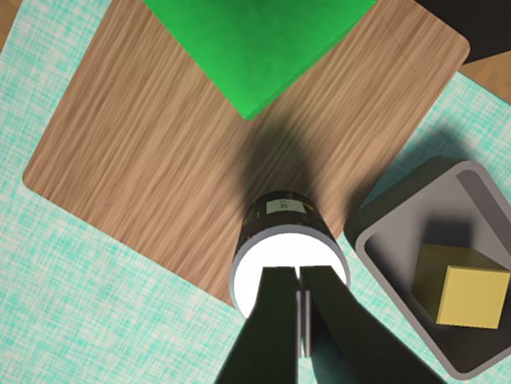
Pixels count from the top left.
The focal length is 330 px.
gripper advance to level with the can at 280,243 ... 0.083 m
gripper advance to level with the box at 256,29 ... 0.104 m
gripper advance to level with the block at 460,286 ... 0.139 m
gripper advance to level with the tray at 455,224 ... 0.188 m
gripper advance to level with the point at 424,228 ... 0.188 m
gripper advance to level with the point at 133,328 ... 0.198 m
